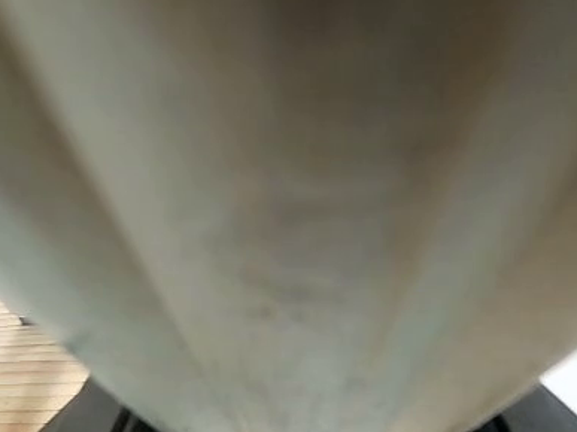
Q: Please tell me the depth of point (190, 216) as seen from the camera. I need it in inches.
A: 1.9
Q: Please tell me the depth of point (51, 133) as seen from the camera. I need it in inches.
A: 1.9
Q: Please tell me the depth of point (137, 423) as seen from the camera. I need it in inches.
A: 2.4
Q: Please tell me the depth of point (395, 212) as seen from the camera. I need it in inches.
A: 1.8
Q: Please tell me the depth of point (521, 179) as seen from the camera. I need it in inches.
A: 1.8
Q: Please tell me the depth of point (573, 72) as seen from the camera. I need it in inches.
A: 1.8
